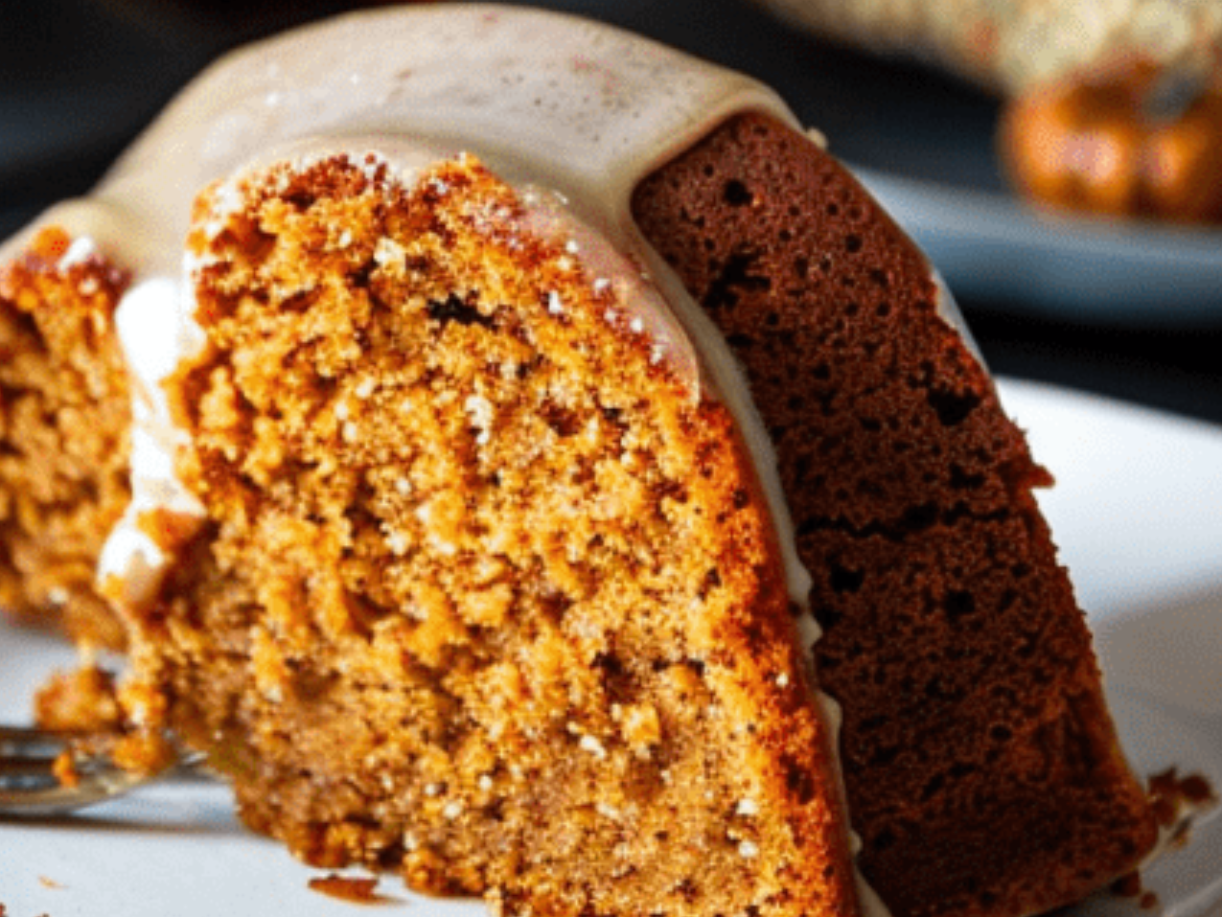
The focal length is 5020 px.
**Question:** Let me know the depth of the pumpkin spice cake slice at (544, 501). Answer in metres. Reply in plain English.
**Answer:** The distance from the camera to the pumpkin spice cake slice at (544, 501) is 0.433 metres.

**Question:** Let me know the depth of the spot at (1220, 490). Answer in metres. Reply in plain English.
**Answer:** The distance from the camera to the spot at (1220, 490) is 0.476 metres.

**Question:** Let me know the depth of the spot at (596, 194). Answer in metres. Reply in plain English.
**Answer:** The distance from the camera to the spot at (596, 194) is 0.426 metres.

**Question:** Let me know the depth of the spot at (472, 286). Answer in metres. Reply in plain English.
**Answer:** The distance from the camera to the spot at (472, 286) is 0.431 metres.

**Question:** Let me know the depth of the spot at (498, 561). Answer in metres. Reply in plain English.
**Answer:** The distance from the camera to the spot at (498, 561) is 0.436 metres.

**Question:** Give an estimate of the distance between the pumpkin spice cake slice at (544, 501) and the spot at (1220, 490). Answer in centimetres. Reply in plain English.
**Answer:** Between the pumpkin spice cake slice at (544, 501) and the spot at (1220, 490), the distance is 7.8 centimetres.

